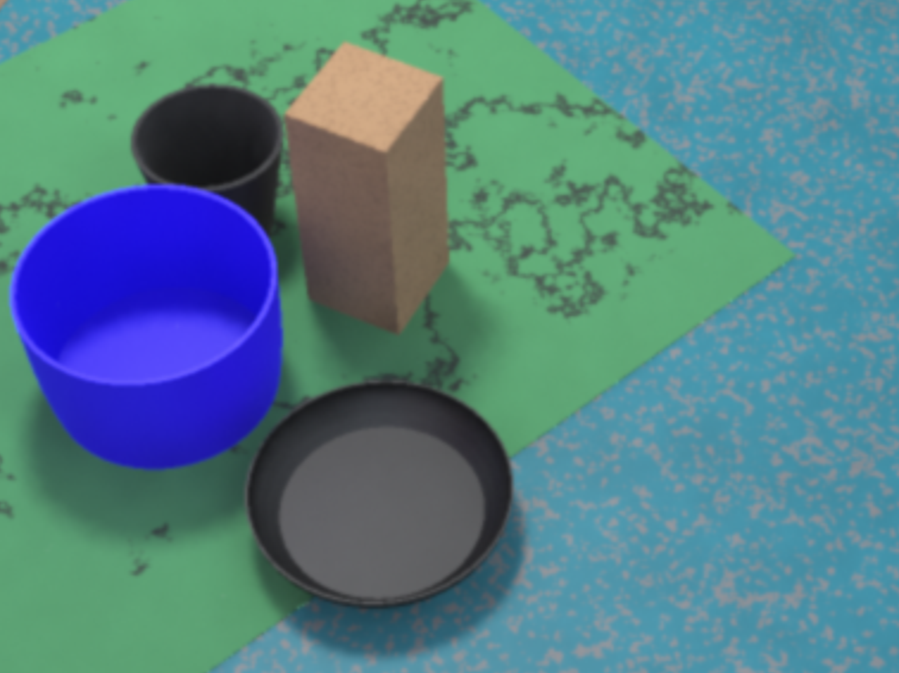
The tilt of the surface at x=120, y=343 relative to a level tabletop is 0 degrees.
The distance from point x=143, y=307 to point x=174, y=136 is 105 mm.
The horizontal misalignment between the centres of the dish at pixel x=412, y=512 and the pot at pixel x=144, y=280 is 155 mm.
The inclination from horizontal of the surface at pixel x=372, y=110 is 0 degrees.
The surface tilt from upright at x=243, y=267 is 4 degrees.
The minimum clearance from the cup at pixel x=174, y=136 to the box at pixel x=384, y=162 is 32 mm.
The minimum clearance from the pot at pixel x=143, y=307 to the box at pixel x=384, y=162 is 25 mm.
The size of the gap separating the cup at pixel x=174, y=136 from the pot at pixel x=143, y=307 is 6 mm.
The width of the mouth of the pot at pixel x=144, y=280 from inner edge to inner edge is 133 mm.
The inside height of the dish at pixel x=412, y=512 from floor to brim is 22 mm.
